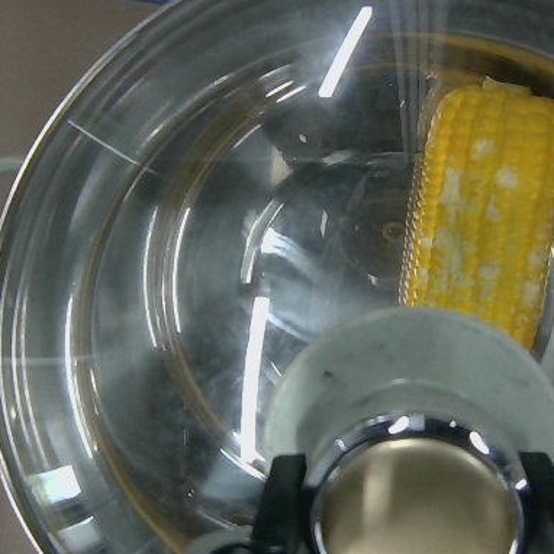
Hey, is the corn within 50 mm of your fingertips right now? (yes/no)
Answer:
No
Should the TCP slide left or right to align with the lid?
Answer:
Left
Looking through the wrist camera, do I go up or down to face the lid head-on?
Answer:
Up
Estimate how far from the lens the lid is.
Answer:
268 mm
